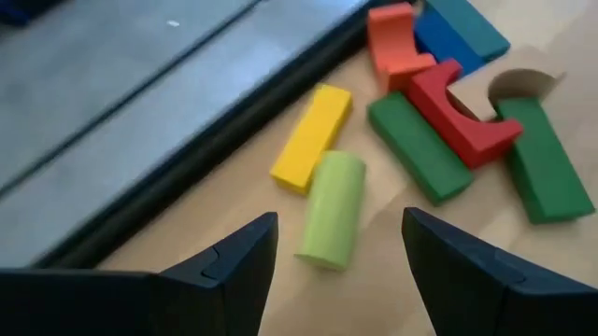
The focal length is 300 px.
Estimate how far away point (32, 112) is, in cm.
163.8
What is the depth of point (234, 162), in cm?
21.3
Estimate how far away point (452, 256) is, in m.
0.073
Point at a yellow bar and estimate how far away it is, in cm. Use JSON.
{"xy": [310, 136], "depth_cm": 19.4}
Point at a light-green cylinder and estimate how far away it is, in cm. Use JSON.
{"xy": [332, 210], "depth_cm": 16.0}
